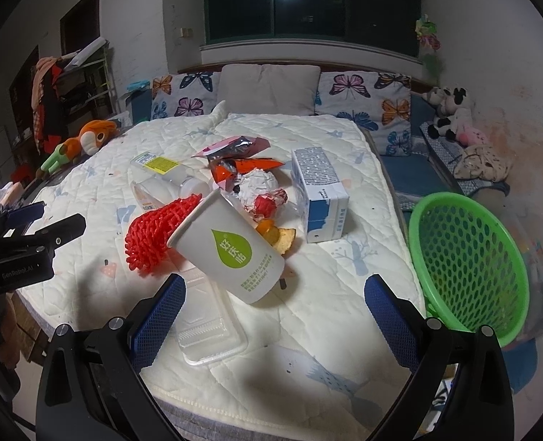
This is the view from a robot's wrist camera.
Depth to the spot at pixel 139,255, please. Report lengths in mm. 193 millimeters
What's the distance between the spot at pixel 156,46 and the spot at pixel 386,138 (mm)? 1742 millimeters
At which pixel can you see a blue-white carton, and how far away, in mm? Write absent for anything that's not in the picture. 322,194, 206 millimeters
